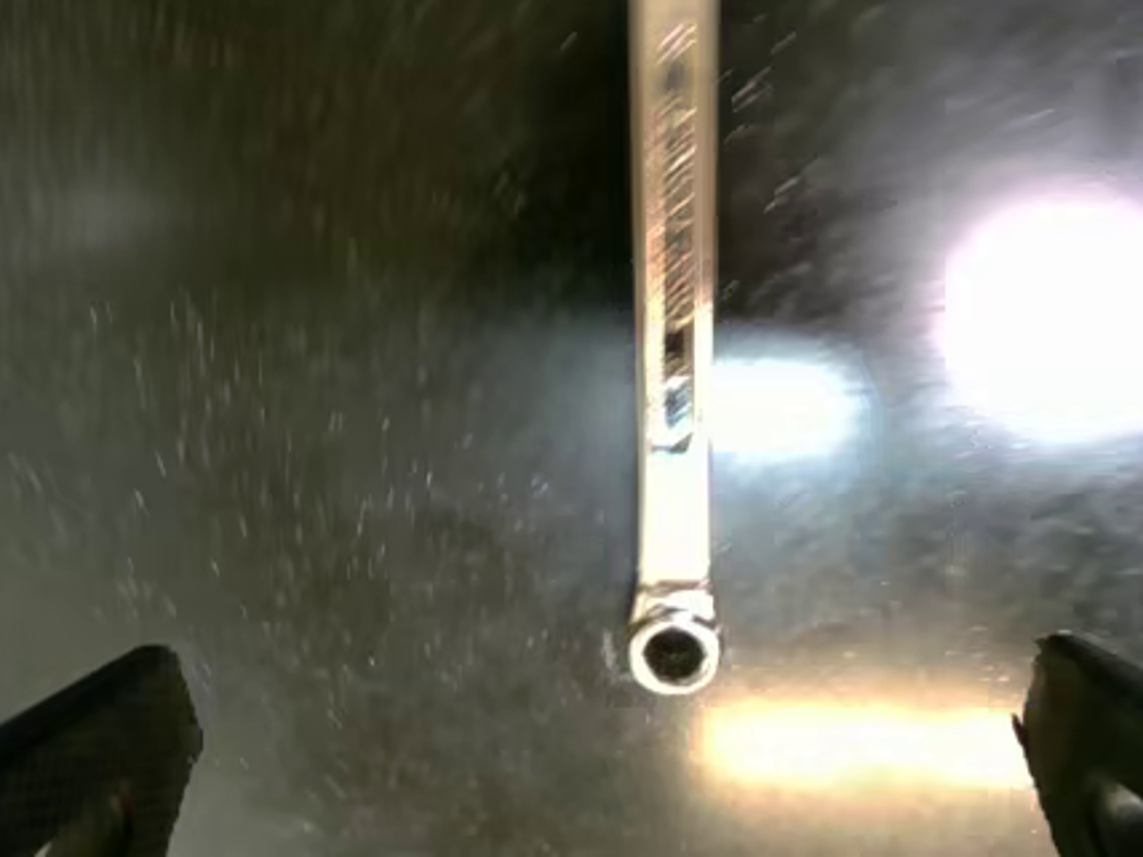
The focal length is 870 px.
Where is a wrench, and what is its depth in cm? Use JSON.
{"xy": [668, 297], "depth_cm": 15.2}
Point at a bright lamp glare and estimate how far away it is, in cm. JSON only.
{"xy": [1064, 319], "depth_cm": 14.7}
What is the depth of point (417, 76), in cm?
14.4
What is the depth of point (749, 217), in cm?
14.7
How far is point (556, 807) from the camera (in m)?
0.20
